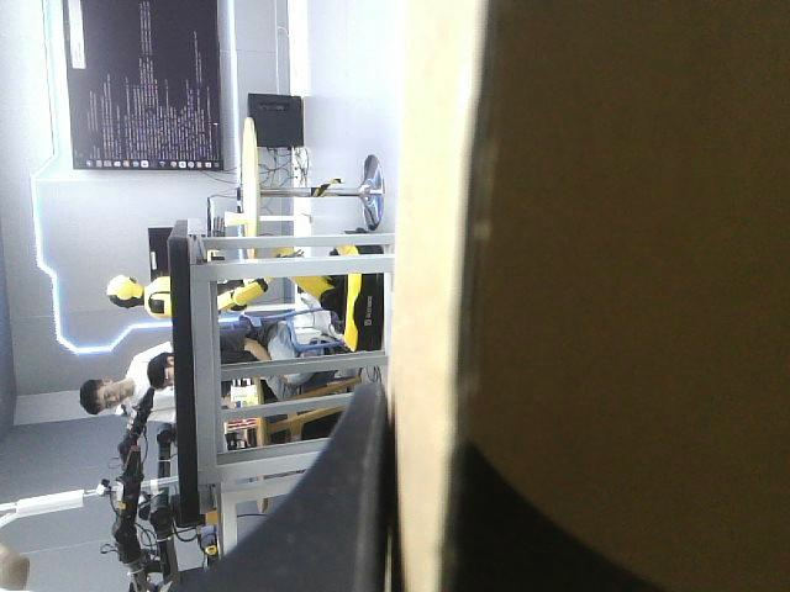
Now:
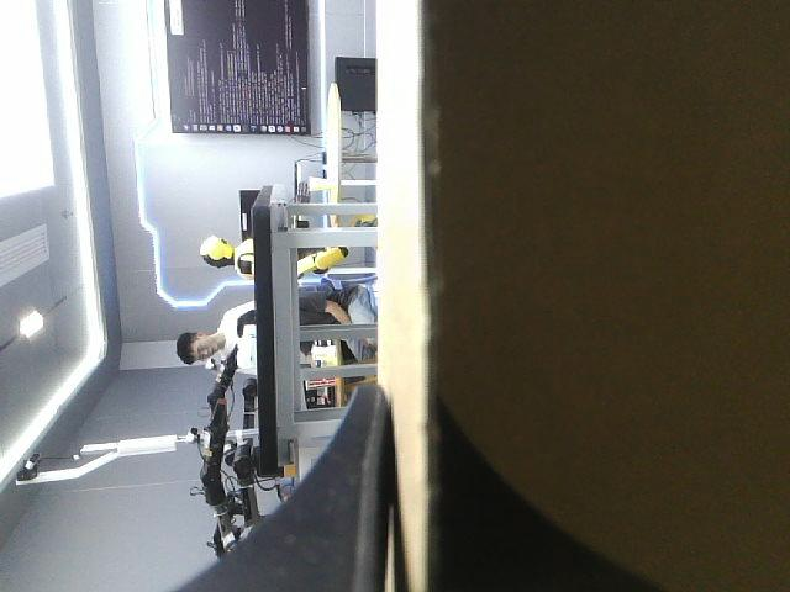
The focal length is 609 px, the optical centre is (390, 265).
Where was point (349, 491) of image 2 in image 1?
on the gripper
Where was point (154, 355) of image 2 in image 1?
[54, 407]
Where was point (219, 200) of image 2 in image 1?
[125, 239]
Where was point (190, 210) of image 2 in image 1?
[94, 249]
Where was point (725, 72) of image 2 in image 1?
out of view
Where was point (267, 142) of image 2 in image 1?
[177, 178]
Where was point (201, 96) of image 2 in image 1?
[106, 131]
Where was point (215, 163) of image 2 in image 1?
[121, 200]
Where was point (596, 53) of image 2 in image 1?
out of view
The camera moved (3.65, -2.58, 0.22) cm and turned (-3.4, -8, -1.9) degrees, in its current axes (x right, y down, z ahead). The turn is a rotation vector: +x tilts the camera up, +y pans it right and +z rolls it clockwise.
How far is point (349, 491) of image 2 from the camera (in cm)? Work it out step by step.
Match in image 1: it moves with the camera, so can't triangulate
Estimated depth ≈ 7.9 cm
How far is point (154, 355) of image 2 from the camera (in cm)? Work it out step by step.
Match in image 1: (54, 407)
Lens distortion: small
Without the rotation = (54, 407) rotated by (3.4, 8, 1.9) degrees = (157, 353)
Shift in x = 157 - 154 = 3 px, too small to triangulate
Estimated depth ≈ 512.4 cm
